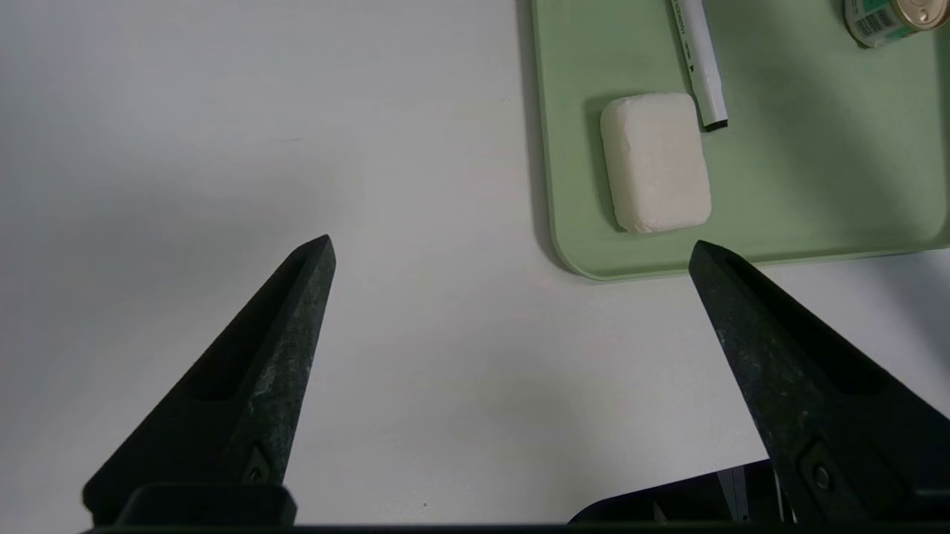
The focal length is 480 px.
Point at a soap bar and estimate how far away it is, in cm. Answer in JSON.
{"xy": [657, 175], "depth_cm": 29.2}
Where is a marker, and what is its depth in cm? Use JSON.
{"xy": [698, 34], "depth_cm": 32.1}
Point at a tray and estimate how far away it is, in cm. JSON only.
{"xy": [826, 158], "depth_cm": 36.6}
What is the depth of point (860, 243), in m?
0.374
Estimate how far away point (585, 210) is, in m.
0.308
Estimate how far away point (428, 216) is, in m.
0.283
